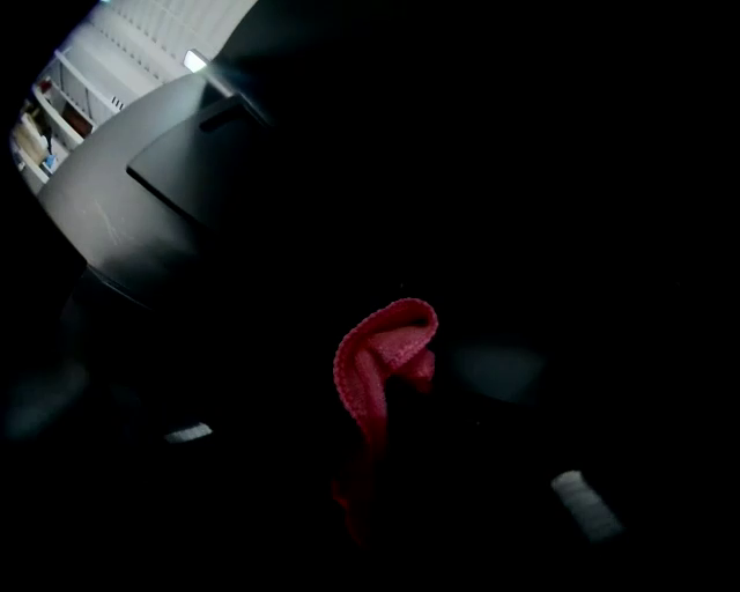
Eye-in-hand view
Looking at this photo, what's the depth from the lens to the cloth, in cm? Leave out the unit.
9.5
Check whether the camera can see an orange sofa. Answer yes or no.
no
